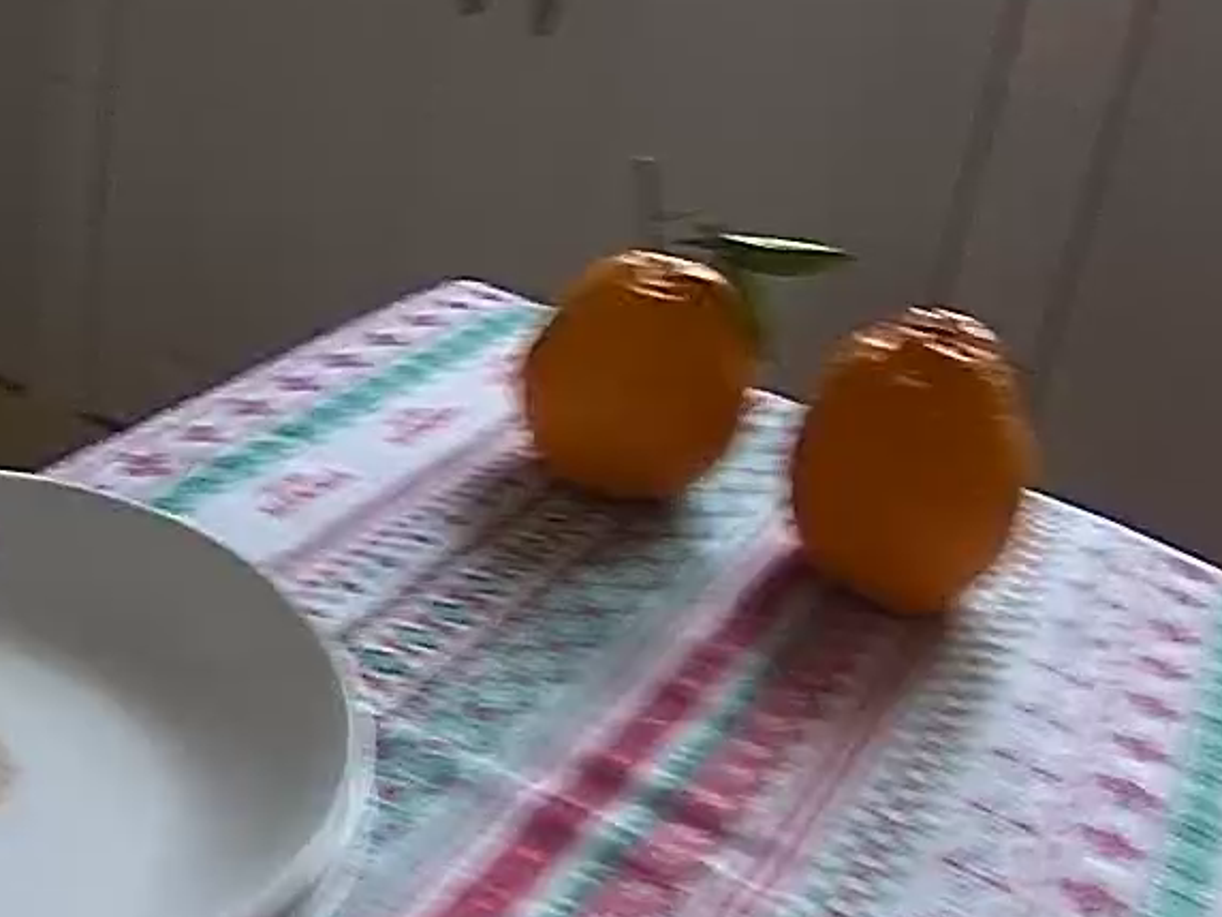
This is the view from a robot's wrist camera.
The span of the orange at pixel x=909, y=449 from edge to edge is 7.2cm.
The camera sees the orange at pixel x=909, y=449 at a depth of 46.9cm.
